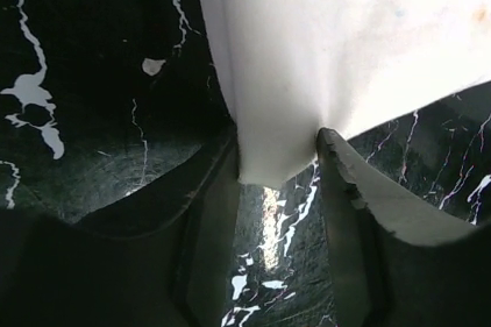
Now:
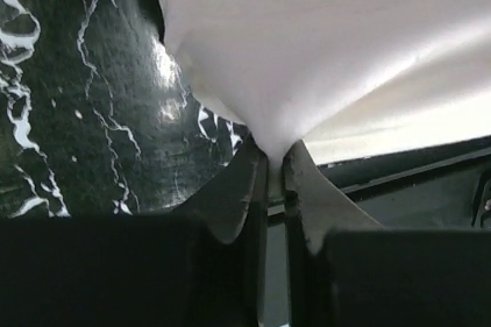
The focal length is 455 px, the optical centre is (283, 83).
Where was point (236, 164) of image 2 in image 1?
on the gripper
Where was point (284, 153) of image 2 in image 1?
moved
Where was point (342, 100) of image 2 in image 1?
moved
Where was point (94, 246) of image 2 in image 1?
on the gripper
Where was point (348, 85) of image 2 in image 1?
moved
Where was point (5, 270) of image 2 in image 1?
on the gripper
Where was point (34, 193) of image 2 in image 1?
out of view
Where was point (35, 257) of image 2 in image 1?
on the gripper
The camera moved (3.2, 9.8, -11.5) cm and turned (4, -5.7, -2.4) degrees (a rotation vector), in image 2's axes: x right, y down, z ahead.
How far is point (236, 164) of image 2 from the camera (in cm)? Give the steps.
Match in image 1: it moves with the camera, so can't triangulate
Depth ≈ 11.0 cm
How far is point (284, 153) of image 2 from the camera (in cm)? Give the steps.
Match in image 1: it moved, so can't triangulate
Depth ≈ 11.9 cm
